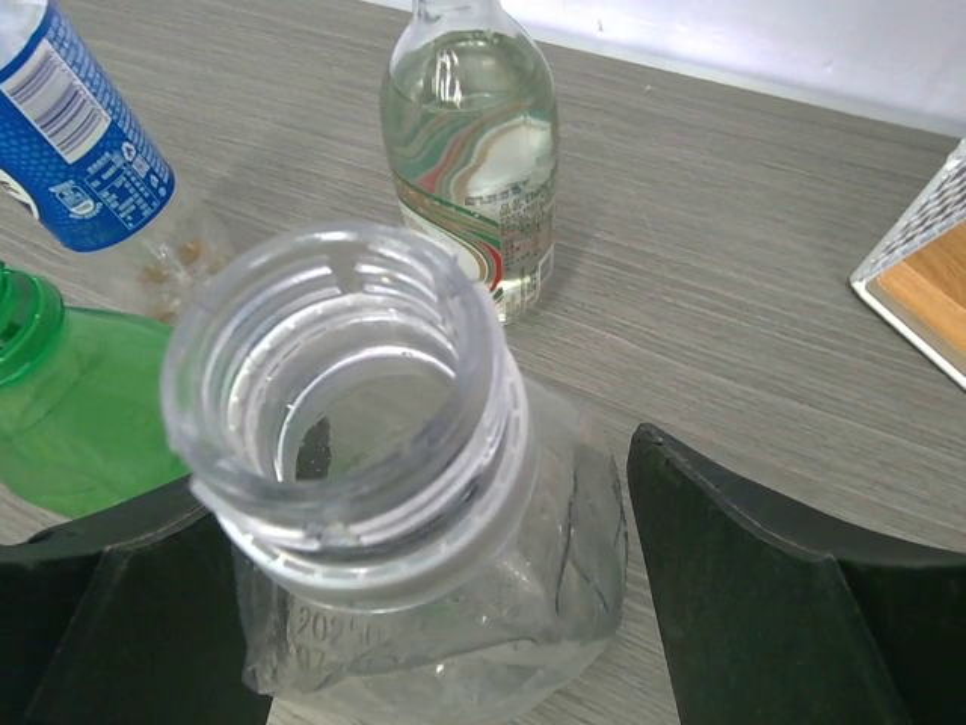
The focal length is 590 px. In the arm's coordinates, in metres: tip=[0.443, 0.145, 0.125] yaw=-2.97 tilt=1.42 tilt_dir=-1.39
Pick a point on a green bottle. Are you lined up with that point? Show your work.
Green bottle: pixel (82, 429)
Spot straight below the gripper: (495, 544)
Offset right in the image ≈ -0.094 m
Offset up in the image ≈ -0.003 m
Image right, in the arm's axes = (cos(yaw), sin(yaw)) = (cos(-2.97), sin(-2.97)) = (-0.985, -0.171)
Image up, in the arm's axes = (-sin(yaw), cos(yaw)) = (0.171, -0.985)
Move = offset right × image right + offset up × image up = -0.094 × (-0.985, -0.171) + (-0.003) × (0.171, -0.985) = (0.092, 0.019) m
Target = tip + move = (0.443, 0.145) + (0.092, 0.019) = (0.535, 0.164) m
Distance to move = √(0.092² + 0.019²) = 0.094 m
Lined up (within 0.02 m)? 0.094 ≥ 0.02, so no
